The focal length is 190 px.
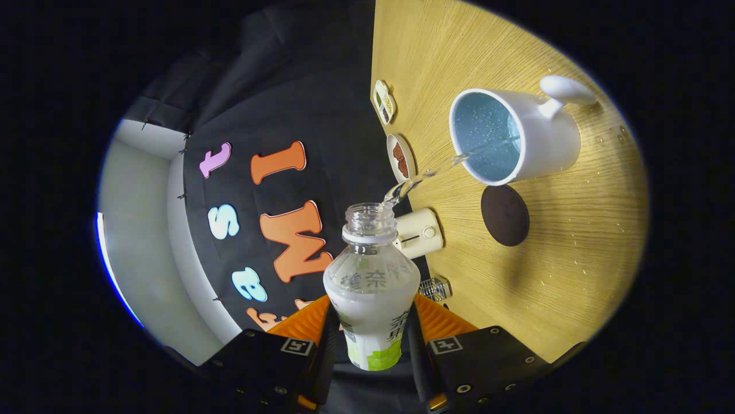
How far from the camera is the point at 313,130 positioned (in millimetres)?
776

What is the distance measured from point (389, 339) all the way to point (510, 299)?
0.240m

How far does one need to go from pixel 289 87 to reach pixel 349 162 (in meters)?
0.675

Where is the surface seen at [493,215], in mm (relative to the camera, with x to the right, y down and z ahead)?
(182, 12, 230)

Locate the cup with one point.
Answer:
(512, 135)

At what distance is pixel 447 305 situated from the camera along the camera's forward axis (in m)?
0.486

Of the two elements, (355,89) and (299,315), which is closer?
(299,315)

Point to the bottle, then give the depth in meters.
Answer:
(371, 299), 0.089 meters

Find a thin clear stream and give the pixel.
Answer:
(437, 169)

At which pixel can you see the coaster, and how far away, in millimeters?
[505,214], 205 millimeters

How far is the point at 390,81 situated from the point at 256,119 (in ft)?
2.568

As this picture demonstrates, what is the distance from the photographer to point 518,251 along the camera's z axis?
0.190 meters

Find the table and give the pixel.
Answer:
(553, 288)

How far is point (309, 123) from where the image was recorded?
30.68 inches

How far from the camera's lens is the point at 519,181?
0.550 ft

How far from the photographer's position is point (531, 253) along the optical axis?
16.4 centimetres

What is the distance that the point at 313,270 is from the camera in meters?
0.739

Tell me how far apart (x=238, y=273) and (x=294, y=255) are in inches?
15.38

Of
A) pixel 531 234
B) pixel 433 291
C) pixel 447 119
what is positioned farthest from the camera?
pixel 433 291

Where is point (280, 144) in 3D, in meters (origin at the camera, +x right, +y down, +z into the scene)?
(-0.408, -0.337, 0.780)

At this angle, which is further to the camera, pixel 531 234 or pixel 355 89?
pixel 355 89

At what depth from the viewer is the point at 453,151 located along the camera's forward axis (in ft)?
0.939
